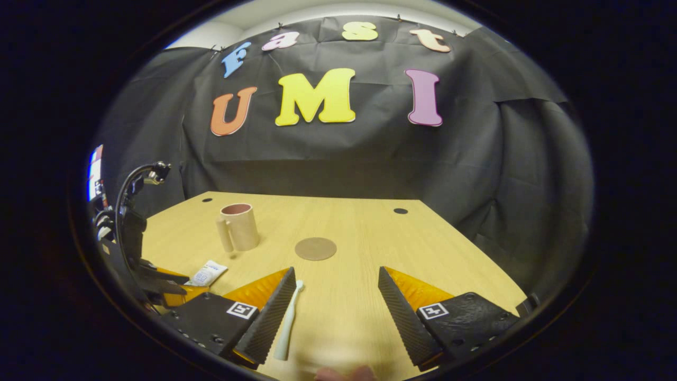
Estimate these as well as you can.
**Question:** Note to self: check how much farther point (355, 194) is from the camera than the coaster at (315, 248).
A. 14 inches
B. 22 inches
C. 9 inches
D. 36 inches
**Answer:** A.

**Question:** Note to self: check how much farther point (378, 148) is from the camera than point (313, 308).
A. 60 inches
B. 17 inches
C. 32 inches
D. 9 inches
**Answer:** B.

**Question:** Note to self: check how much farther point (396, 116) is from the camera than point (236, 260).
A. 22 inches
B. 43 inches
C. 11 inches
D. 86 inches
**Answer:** C.

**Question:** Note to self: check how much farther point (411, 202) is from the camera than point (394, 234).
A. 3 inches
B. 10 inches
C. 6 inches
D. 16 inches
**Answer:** B.

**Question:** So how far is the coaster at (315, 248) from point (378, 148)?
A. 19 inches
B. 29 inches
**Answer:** A.

